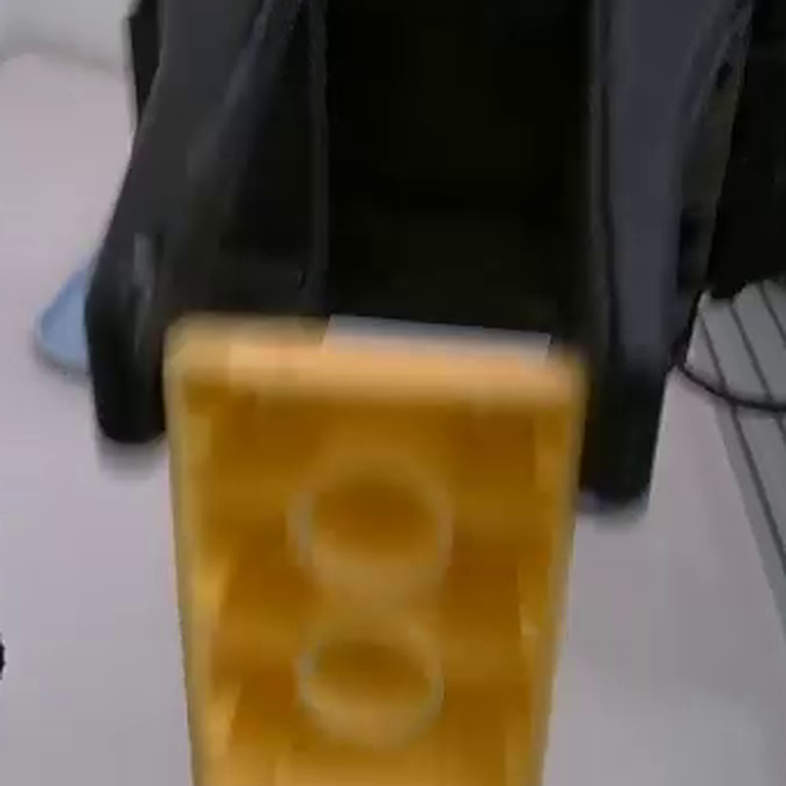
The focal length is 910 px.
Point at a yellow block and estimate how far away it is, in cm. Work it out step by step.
Pixel: (375, 488)
Edges: (179, 561), (562, 584)
Size in pixels = √((562 - 179)² + (584 - 561)²) = 384 px
Real size ≈ 3.2 cm
Depth = focal length · real size / size in pixels = 910 · 3.2 / 384 = 7.6 cm
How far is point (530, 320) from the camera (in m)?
0.148
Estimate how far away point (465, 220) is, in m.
0.144
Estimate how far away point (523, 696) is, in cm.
7.5
